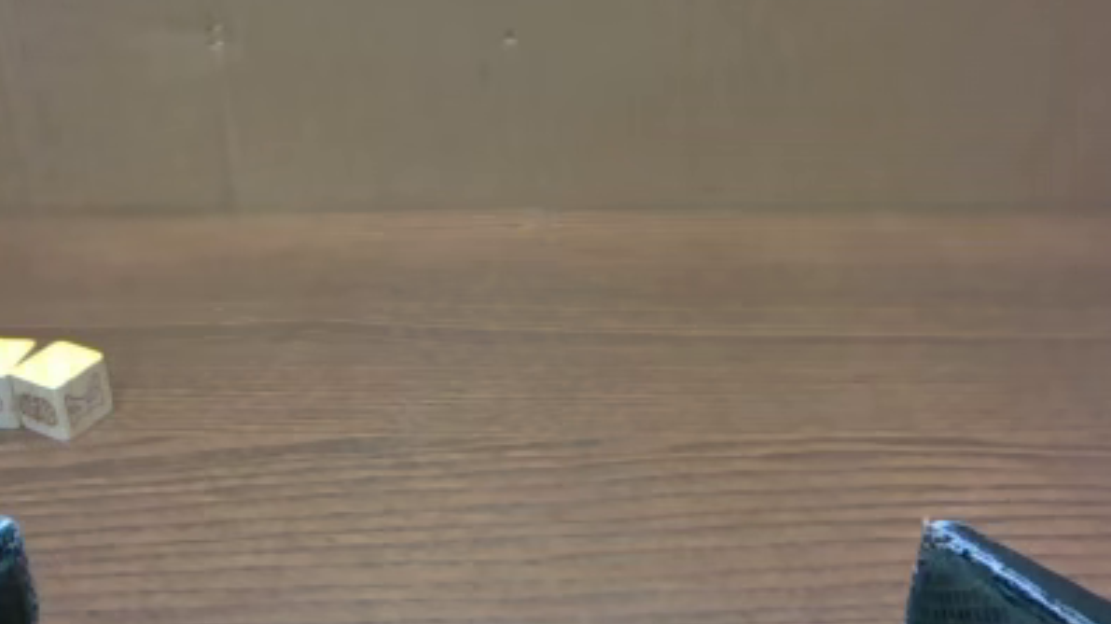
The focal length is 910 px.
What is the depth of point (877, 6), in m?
0.562
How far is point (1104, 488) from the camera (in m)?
0.367
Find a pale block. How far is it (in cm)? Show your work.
Location: (60, 379)
Edges: (51, 344), (74, 436)
Span in the image = √((74 − 51)² + (436 − 344)²) = 95 px
Actual span ≈ 4.4 cm
Distance = focal length × actual span ÷ span in the image = 910 × 4.4 ÷ 95 = 42.1 cm
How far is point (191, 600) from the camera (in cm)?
32.4
